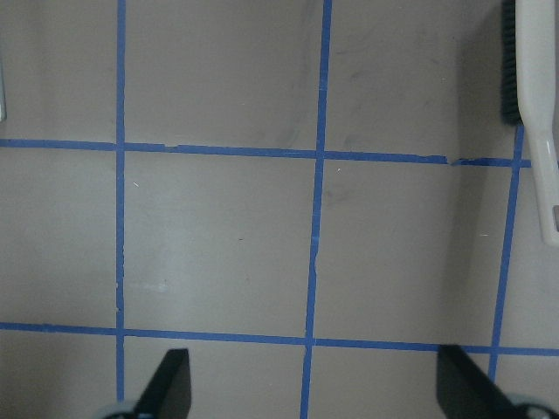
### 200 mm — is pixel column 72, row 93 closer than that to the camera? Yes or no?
no

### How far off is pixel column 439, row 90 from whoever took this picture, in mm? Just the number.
480

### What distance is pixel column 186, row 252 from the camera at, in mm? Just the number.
510

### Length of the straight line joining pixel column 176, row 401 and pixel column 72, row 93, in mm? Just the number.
467

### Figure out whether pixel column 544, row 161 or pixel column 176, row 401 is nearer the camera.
pixel column 176, row 401

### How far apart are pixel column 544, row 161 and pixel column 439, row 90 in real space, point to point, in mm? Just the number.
140

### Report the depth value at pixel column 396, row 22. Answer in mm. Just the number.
471

